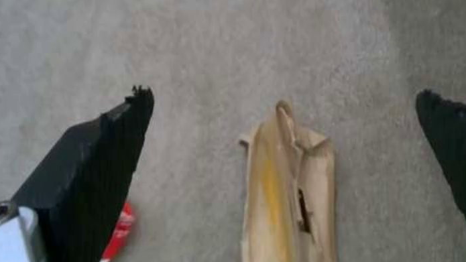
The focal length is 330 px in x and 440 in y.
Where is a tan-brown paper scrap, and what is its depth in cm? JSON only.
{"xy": [290, 214], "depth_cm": 26.1}
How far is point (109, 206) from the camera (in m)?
0.09
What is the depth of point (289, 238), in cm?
25.6
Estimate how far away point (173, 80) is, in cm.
42.1
